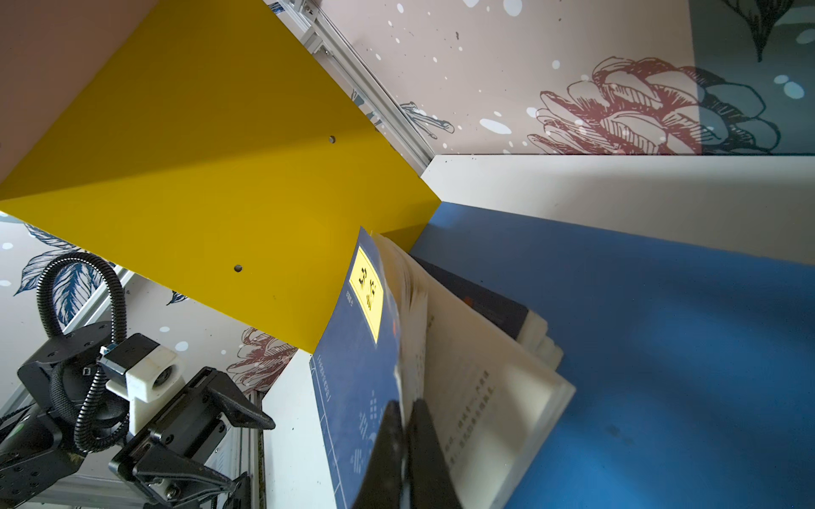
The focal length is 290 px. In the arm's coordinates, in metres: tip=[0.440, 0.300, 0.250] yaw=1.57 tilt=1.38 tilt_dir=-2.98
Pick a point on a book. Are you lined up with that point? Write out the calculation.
Book: at (485, 410)
Where the gripper would land if it went straight down: (462, 443)
Error right in the image: about 0.015 m
Error up in the image: about 0.007 m
Image right, in the arm's axes = (cos(yaw), sin(yaw)) = (cos(1.57), sin(1.57)) = (0.001, 1.000)
Image up, in the arm's axes = (-sin(yaw), cos(yaw)) = (-1.000, 0.001)
Move = error right * image right + error up * image up = 0.015 * (0.001, 1.000) + 0.007 * (-1.000, 0.001) = (-0.007, 0.015) m
New position = tip + move = (0.440, 0.300) + (-0.007, 0.015) = (0.433, 0.315) m
Distance to move = sqrt((-0.007)^2 + 0.015^2) = 0.017 m
Lined up (within 0.02 m)? 0.017 < 0.02, so yes
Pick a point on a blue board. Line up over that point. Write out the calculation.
Blue board: at (683, 327)
Where the gripper would land if it went straight down: (462, 443)
Error right in the image: about 0.092 m
Error up in the image: about 0.035 m
Image right, in the arm's axes = (cos(yaw), sin(yaw)) = (cos(1.57), sin(1.57)) = (0.001, 1.000)
Image up, in the arm's axes = (-sin(yaw), cos(yaw)) = (-1.000, 0.001)
Move = error right * image right + error up * image up = 0.092 * (0.001, 1.000) + 0.035 * (-1.000, 0.001) = (-0.035, 0.092) m
New position = tip + move = (0.440, 0.300) + (-0.035, 0.092) = (0.405, 0.392) m
Distance to move = sqrt((-0.035)^2 + 0.092^2) = 0.098 m
Lined up before the move (within 0.02 m)? 0.098 >= 0.02, so no
